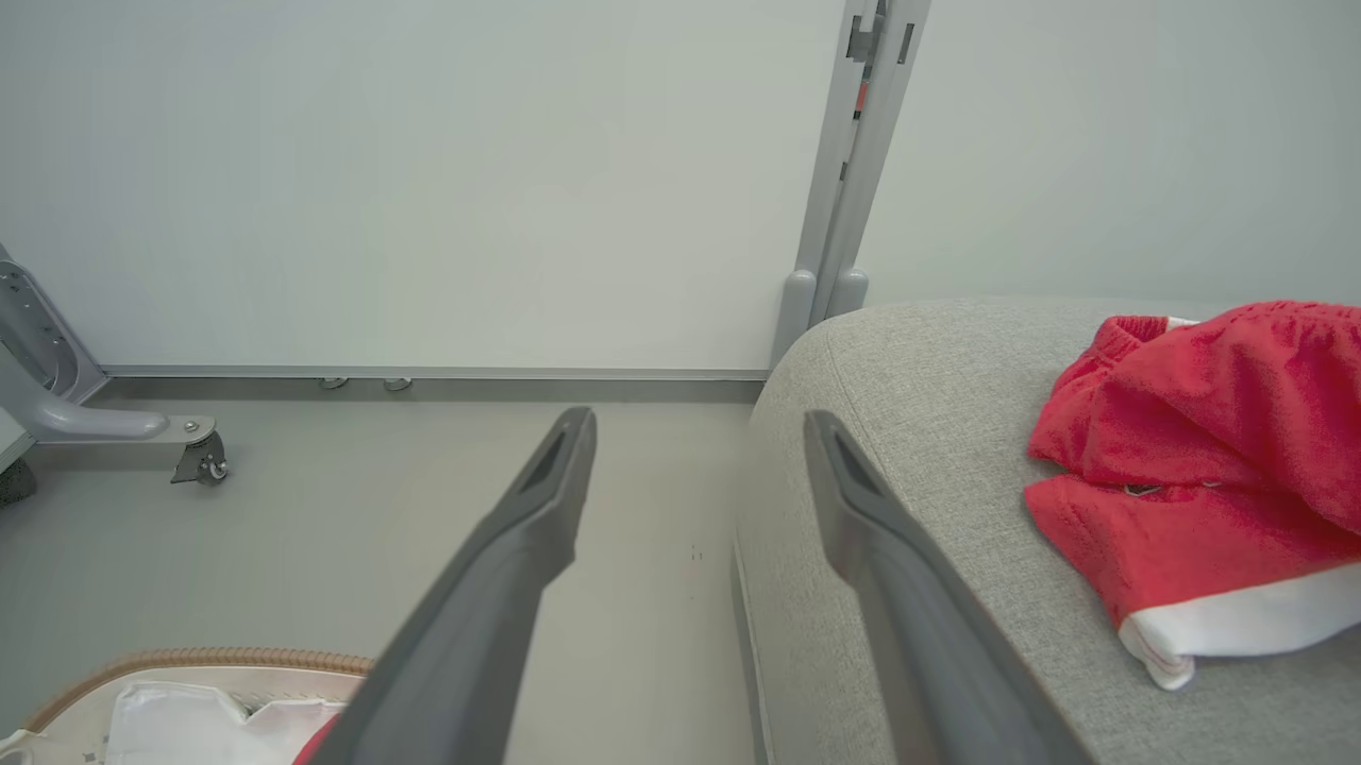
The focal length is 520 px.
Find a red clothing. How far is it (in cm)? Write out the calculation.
Position in the image: (1211, 456)
Endpoints: (1192, 321), (1192, 677)
Span in the image = 677 - 321 = 356 px
Real span ≈ 12.8 cm
Depth = focal length * real span / span in the image = 520 * 12.8 / 356 = 18.7 cm
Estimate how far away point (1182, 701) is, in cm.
16.9
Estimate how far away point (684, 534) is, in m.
0.616
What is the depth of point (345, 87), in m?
0.500
